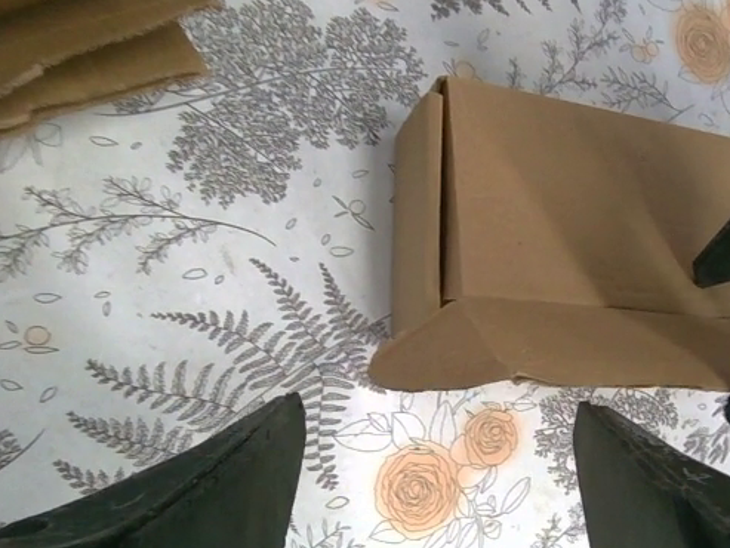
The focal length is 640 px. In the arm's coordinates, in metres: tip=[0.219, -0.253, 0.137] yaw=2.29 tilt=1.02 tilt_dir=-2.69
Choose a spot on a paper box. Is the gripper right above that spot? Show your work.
Paper box: at (563, 199)
Where the gripper would land: (324, 409)
Error right in the image: about 0.080 m
Error up in the image: about 0.082 m
Image right, in the arm's axes = (cos(yaw), sin(yaw)) = (cos(2.29), sin(2.29)) = (-0.659, 0.752)
Image up, in the arm's axes = (-sin(yaw), cos(yaw)) = (-0.752, -0.659)
Move = error right * image right + error up * image up = 0.080 * (-0.659, 0.752) + 0.082 * (-0.752, -0.659) = (-0.114, 0.006) m
Target = tip + move = (0.219, -0.253) + (-0.114, 0.006) = (0.105, -0.247) m
Distance to move = sqrt((-0.114)^2 + 0.006^2) = 0.114 m
Lined up (within 0.02 m)? 0.114 >= 0.02, so no
